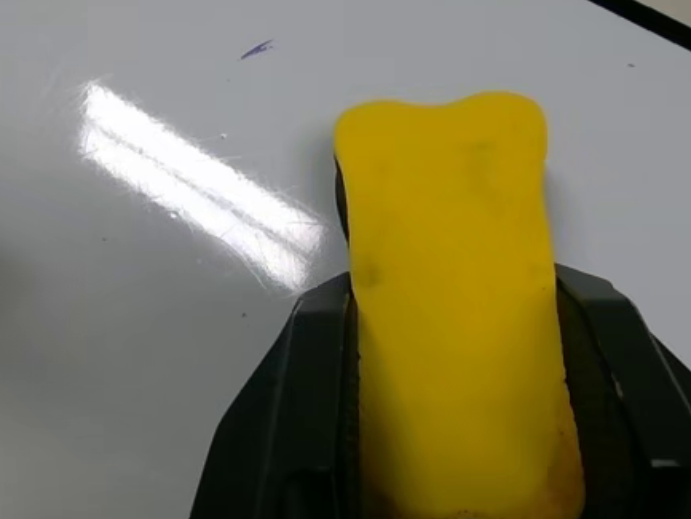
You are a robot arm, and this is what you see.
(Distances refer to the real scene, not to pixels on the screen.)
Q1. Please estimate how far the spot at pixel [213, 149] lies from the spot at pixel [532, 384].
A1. ~7.5 cm

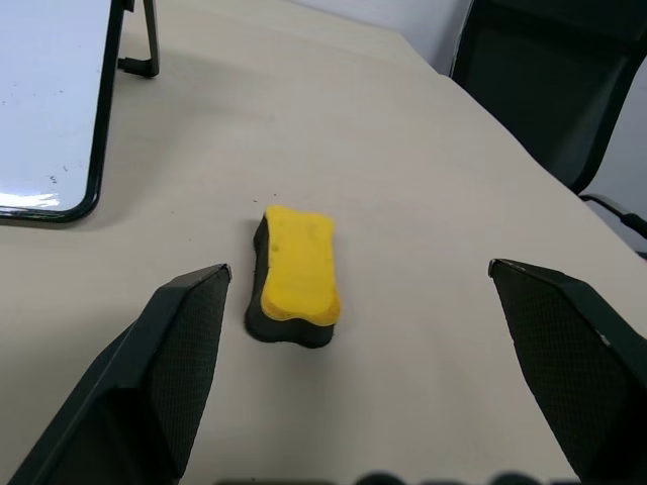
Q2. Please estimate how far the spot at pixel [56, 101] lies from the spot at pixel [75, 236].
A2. ~5.9 cm

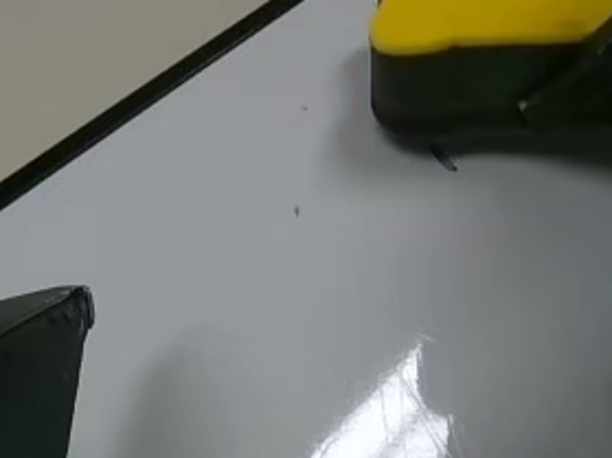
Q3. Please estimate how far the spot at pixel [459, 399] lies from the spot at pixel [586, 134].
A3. ~6.0 cm

